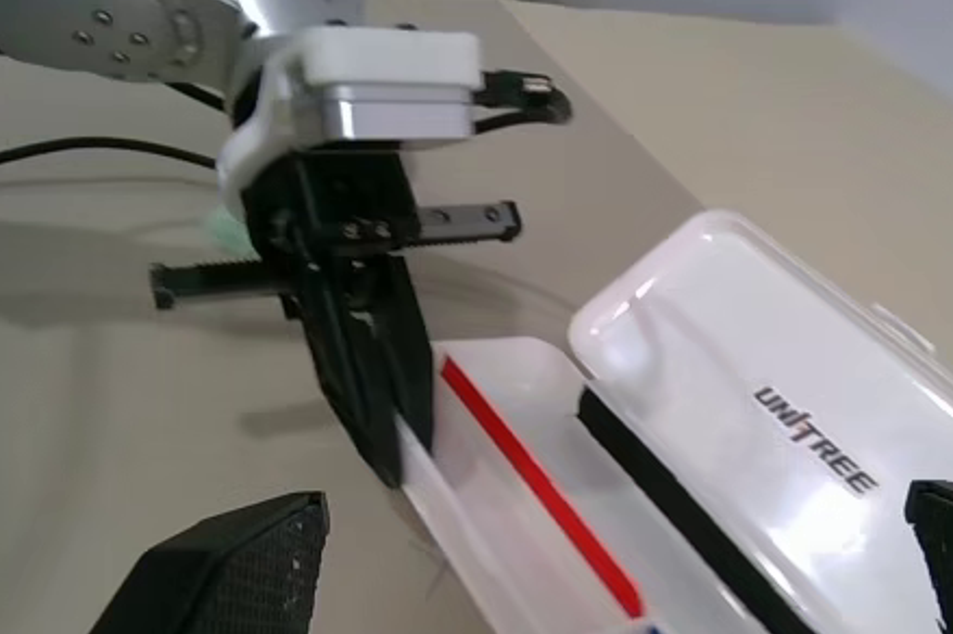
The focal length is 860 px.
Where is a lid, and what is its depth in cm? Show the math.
Position in the image: (797, 413)
Endpoints: (741, 546), (917, 340)
Size in pixels = sqrt((917 - 741)**2 + (546 - 340)**2) = 271 px
True size ~ 8.6 cm
Distance from the camera = focal length * true size / size in pixels = 860 * 8.6 / 271 = 27.3 cm
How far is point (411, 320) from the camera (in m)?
0.278
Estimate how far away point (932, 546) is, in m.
0.098
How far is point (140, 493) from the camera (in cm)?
26.1
